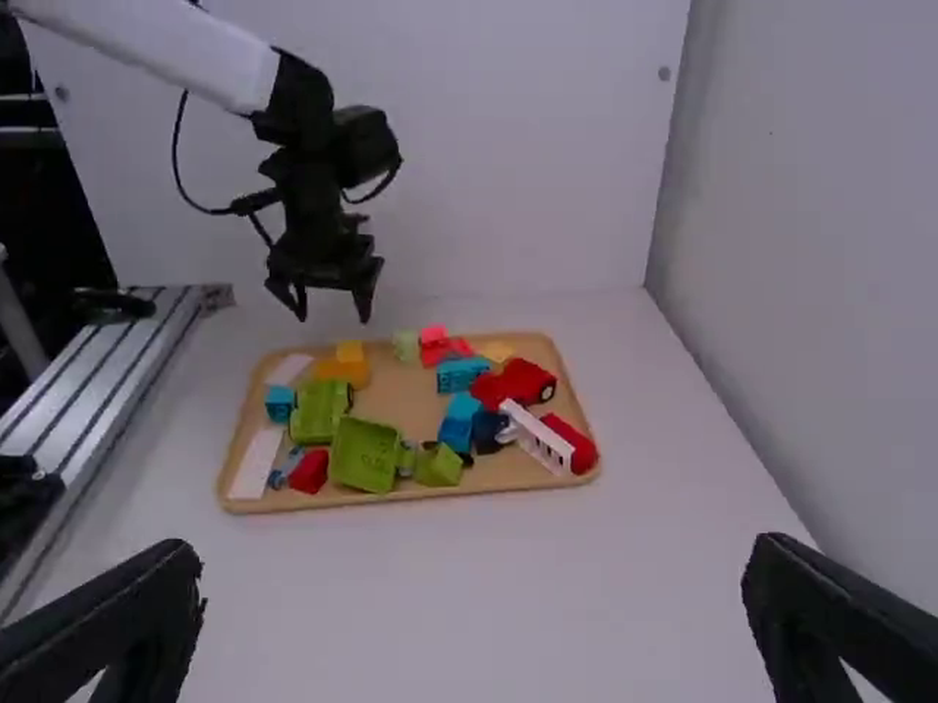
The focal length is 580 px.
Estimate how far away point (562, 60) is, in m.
0.72
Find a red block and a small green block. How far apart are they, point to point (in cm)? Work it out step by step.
Red block: pixel (311, 475), depth ~ 54.6 cm
Small green block: pixel (437, 469), depth ~ 54.6 cm
Gap across the image ~ 12.0 cm
Depth gap = 54.6 - 54.6 = 0.0 cm
Distance = sqrt(gap across the image**2 + depth gap**2) = sqrt(12.0**2 + 0.0**2) = 12.0 cm
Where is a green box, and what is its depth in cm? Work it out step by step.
Position in the image: (362, 462)
Edge pixels: (357, 487), (373, 423)
Size in pixels = sqrt((373 - 357)**2 + (487 - 423)**2) = 66 px
True size ~ 6.2 cm
Distance from the camera = focal length * true size / size in pixels = 580 * 6.2 / 66 = 54.5 cm
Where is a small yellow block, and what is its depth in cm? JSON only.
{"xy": [496, 352], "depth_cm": 72.3}
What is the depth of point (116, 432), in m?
0.60
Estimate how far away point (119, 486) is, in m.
0.57
